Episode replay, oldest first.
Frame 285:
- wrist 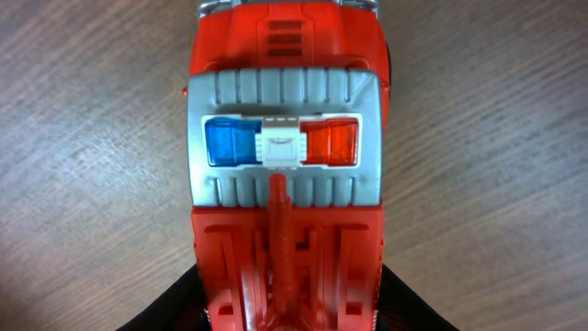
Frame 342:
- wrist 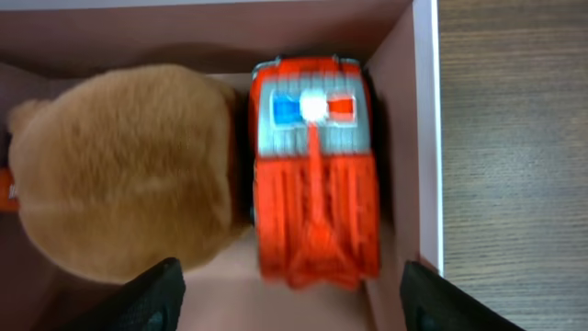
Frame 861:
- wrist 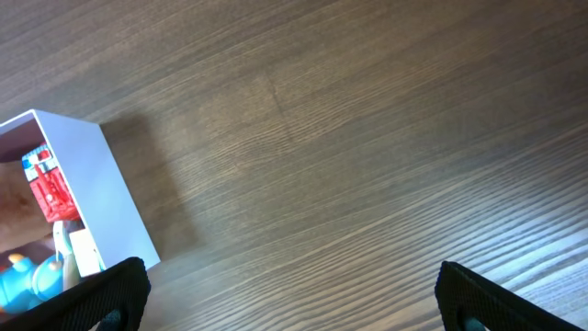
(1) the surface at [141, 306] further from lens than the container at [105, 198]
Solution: no
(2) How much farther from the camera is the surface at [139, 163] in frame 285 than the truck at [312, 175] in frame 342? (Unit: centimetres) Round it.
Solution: 3
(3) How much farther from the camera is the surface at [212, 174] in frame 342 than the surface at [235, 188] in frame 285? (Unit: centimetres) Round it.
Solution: 4
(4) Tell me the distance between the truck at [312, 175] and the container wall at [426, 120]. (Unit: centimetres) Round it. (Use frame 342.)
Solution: 4
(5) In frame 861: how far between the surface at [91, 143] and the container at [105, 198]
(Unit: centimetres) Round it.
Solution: 7
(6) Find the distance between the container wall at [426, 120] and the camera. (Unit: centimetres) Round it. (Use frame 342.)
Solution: 9
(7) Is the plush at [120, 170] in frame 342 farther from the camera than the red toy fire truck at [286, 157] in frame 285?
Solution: yes
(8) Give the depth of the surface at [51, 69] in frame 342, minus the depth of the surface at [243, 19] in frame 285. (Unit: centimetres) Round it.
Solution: 9
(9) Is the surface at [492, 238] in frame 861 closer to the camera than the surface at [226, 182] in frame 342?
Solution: no
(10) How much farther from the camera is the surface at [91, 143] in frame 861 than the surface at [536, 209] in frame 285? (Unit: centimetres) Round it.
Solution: 20
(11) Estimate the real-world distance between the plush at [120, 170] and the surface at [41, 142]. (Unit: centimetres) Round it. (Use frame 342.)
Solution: 3
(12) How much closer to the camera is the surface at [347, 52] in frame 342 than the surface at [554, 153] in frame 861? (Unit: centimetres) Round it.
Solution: 21
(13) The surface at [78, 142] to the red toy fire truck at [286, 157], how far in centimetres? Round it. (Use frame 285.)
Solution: 12
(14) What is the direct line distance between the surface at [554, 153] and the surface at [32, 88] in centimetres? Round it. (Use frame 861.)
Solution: 65
